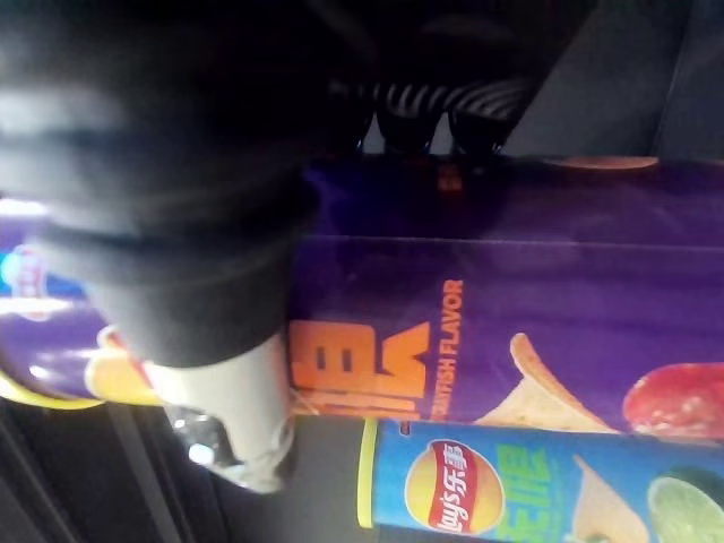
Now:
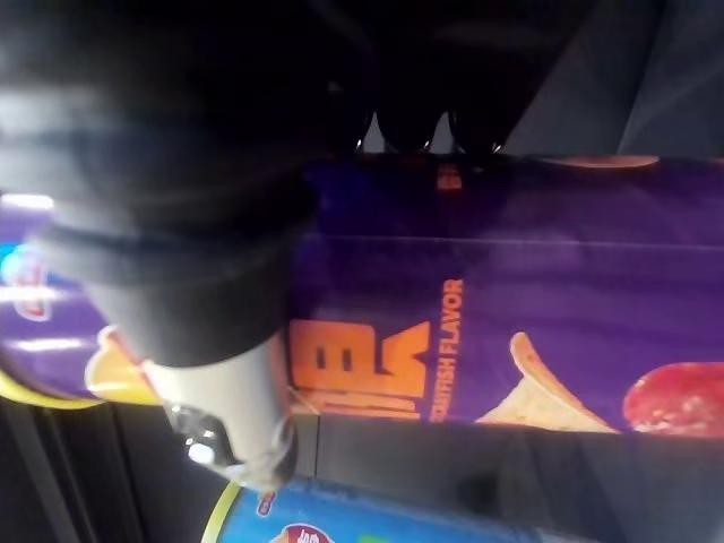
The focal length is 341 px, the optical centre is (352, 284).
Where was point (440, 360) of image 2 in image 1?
moved
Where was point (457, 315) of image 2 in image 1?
moved
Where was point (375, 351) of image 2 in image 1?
moved
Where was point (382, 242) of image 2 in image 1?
moved
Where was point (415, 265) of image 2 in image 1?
moved
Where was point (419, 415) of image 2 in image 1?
on the gripper
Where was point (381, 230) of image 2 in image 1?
moved
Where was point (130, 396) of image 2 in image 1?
on the gripper
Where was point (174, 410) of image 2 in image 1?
on the gripper
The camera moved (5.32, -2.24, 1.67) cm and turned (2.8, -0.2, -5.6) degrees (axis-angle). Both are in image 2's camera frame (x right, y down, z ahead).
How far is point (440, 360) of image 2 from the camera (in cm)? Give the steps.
In image 1: it moved, so can't triangulate
Depth by eye ≈ 7.3 cm
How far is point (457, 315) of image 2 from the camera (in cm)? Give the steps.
In image 1: it moved, so can't triangulate
Depth by eye ≈ 7.1 cm
